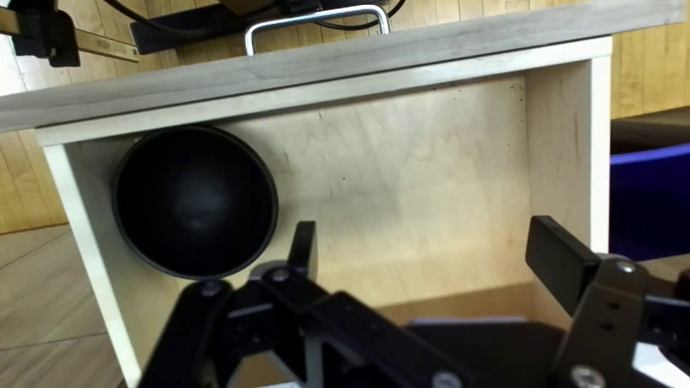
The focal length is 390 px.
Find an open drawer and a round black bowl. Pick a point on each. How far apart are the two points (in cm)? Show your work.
Open drawer: pixel (420, 188), depth ~ 36.1 cm
Round black bowl: pixel (197, 200), depth ~ 34.2 cm
Offset across the image ~ 19.8 cm
Depth offset = 36.1 - 34.2 = 1.9 cm
Straight-line distance = sqrt(offset across the image**2 + depth offset**2) = sqrt(19.8**2 + 1.9**2) = 19.9 cm
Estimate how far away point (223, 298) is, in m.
0.103
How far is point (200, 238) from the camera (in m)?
0.339
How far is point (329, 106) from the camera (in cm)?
34.0
